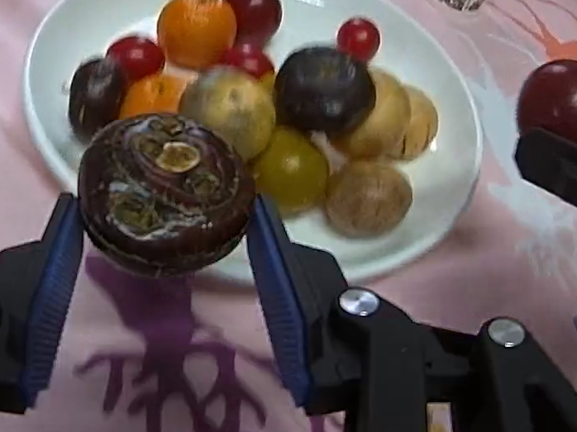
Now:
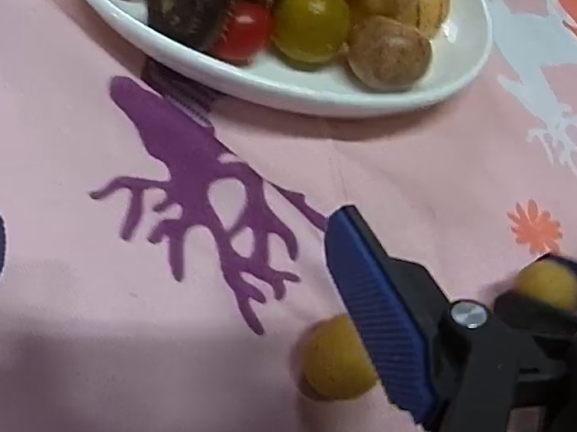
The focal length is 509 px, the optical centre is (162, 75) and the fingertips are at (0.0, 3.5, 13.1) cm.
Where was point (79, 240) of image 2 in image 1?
[66, 413]
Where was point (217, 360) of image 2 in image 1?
out of view
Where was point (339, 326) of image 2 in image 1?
out of view
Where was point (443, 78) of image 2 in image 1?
[425, 217]
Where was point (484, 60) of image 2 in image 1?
[470, 186]
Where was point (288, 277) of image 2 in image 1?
out of view
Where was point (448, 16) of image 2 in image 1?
[436, 135]
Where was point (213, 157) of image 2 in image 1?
[188, 332]
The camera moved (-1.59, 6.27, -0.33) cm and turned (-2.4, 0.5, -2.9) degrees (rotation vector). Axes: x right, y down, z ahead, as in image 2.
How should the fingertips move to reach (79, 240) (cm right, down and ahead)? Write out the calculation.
In image 1: (66, 413)
Lens distortion: too large to triangulate
Depth by eye ≈ 16.6 cm
Right of the camera ≈ -2.8 cm
Down from the camera ≈ 5.6 cm
Offset = (right, down, depth) - fingertips = (-2.8, 5.6, 16.6) - (0.0, 3.5, 13.1) = (-2.8, 2.1, 3.5) cm
Is that point where the fingertips would close? no
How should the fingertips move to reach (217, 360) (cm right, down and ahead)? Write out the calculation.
In image 1: out of view, so can't triangulate
Depth by eye ≈ 14.0 cm
Right of the camera ≈ 1.7 cm
Down from the camera ≈ 8.9 cm
Offset = (right, down, depth) - fingertips = (1.7, 8.9, 14.0) - (0.0, 3.5, 13.1) = (1.7, 5.4, 0.9) cm
Is that point where the fingertips would close? no
